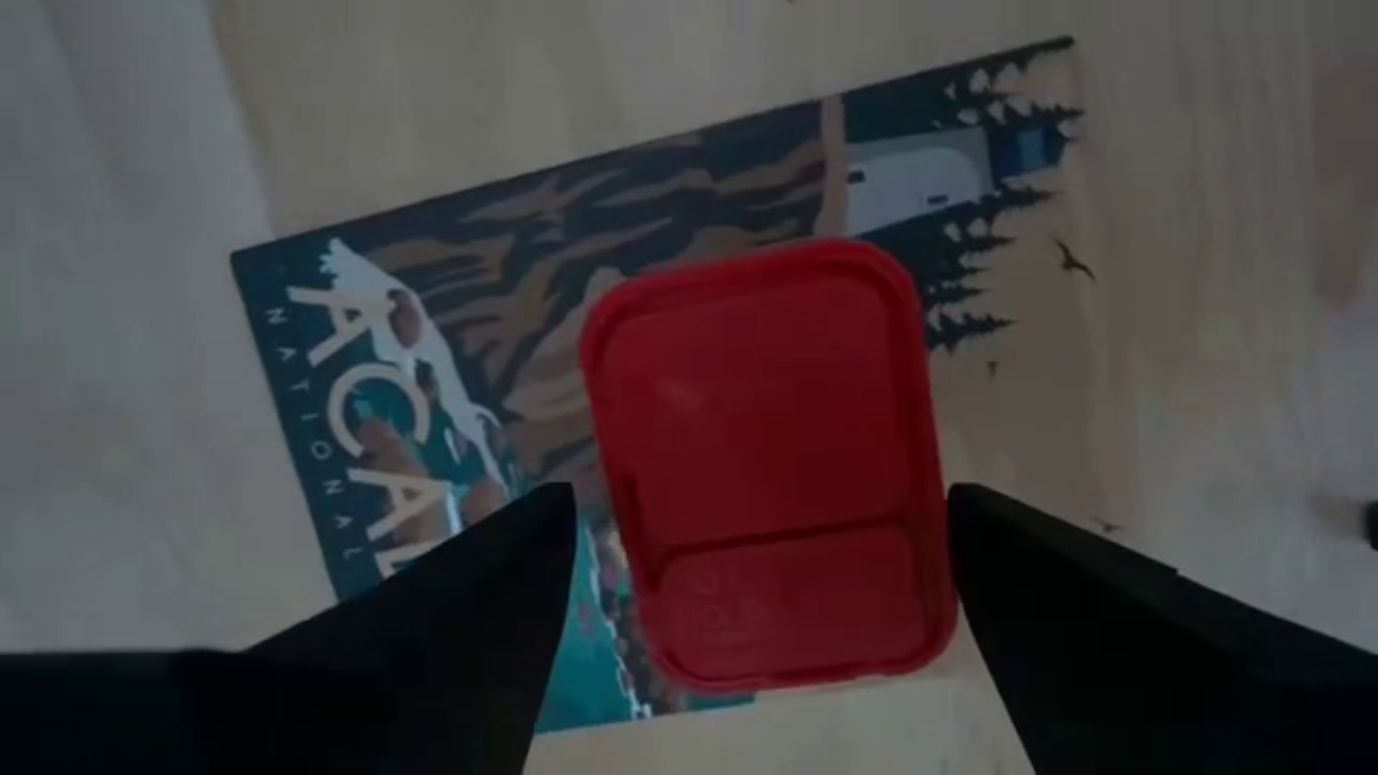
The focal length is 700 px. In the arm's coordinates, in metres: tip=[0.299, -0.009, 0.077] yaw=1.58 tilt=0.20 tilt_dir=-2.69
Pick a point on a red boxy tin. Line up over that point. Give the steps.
Red boxy tin: pixel (769, 457)
Spot straight below the gripper: (763, 510)
Error right in the image ≈ 0.000 m
Error up in the image ≈ 0.011 m
Image right, in the arm's axes = (cos(yaw), sin(yaw)) = (cos(1.58), sin(1.58)) = (-0.009, 1.000)
Image up, in the arm's axes = (-sin(yaw), cos(yaw)) = (-1.000, -0.009)
Move = error right × image right + error up × image up = 0.000 × (-0.009, 1.000) + 0.011 × (-1.000, -0.009) = (-0.011, 0.000) m
New position = tip + move = (0.299, -0.009) + (-0.011, 0.000) = (0.288, -0.009) m
Length of the move = √((-0.011)² + 0.000²) = 0.011 m
Lined up already (within 0.02 m)? 0.011 < 0.02, so yes
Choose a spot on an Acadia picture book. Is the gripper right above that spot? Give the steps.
Acadia picture book: pixel (410, 410)
Spot straight below the gripper: (763, 510)
Error right in the image ≈ -0.096 m
Error up in the image ≈ -0.001 m
Image right, in the arm's axes = (cos(yaw), sin(yaw)) = (cos(1.58), sin(1.58)) = (-0.009, 1.000)
Image up, in the arm's axes = (-sin(yaw), cos(yaw)) = (-1.000, -0.009)
Move = error right × image right + error up × image up = -0.096 × (-0.009, 1.000) + (-0.001) × (-1.000, -0.009) = (0.002, -0.096) m
New position = tip + move = (0.299, -0.009) + (0.002, -0.096) = (0.301, -0.105) m
Length of the move = √(0.002² + (-0.096)²) = 0.096 m
Lined up (within 0.02 m)? 0.096 ≥ 0.02, so no
